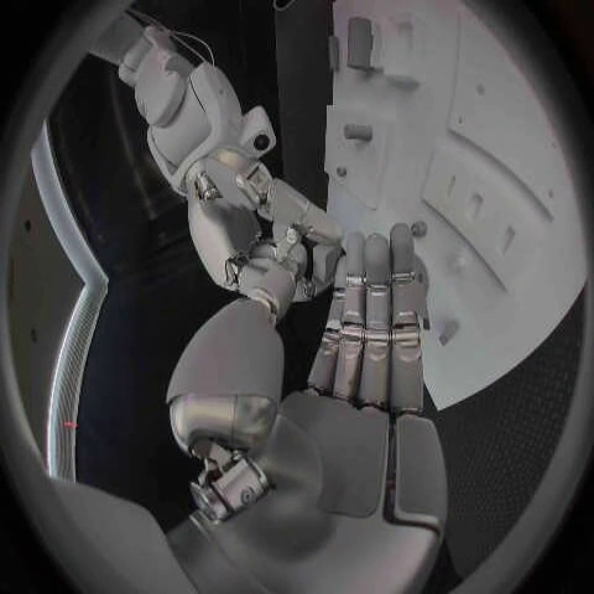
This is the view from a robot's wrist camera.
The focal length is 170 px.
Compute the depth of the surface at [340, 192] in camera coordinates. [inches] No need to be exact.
11 inches
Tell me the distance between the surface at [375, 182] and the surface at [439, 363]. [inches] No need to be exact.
8 inches
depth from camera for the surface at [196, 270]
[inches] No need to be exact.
38 inches
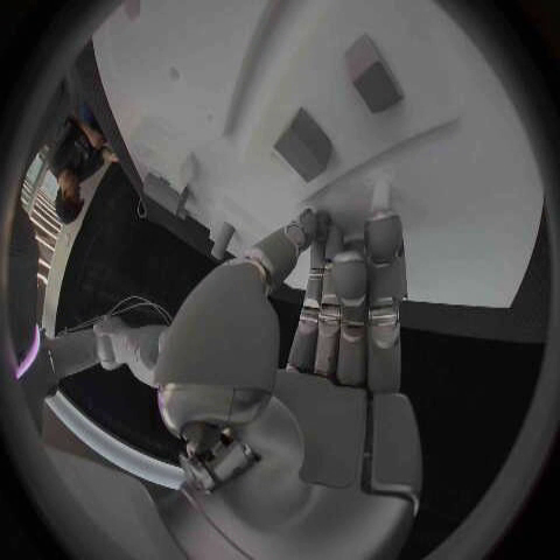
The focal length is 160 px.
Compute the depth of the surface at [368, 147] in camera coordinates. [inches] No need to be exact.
2 inches
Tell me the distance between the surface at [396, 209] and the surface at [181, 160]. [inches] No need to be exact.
7 inches
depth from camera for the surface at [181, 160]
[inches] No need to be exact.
4 inches
